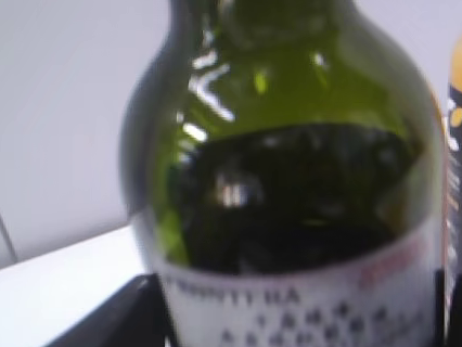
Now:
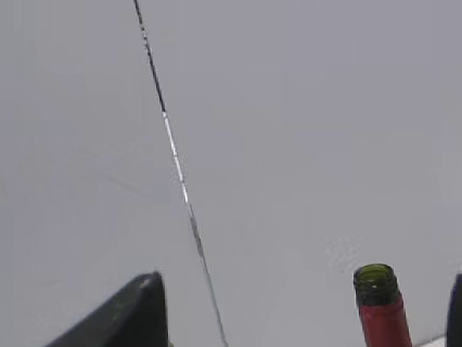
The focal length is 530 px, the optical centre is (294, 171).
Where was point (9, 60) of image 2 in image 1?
out of view
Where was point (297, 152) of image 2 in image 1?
out of view
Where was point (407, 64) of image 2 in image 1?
out of view
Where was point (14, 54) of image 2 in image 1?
out of view
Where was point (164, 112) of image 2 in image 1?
out of view
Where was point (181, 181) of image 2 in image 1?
out of view
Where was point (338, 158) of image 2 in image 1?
out of view
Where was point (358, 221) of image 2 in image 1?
out of view
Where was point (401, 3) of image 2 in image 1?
out of view
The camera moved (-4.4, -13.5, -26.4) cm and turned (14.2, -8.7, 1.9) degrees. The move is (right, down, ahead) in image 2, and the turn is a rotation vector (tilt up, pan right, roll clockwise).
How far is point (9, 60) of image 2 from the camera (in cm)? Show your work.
Match in image 1: out of view, so can't triangulate
Depth by eye ≈ 46.1 cm
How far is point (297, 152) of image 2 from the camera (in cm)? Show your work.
Match in image 1: out of view, so can't triangulate
Depth by eye ≈ 55.4 cm
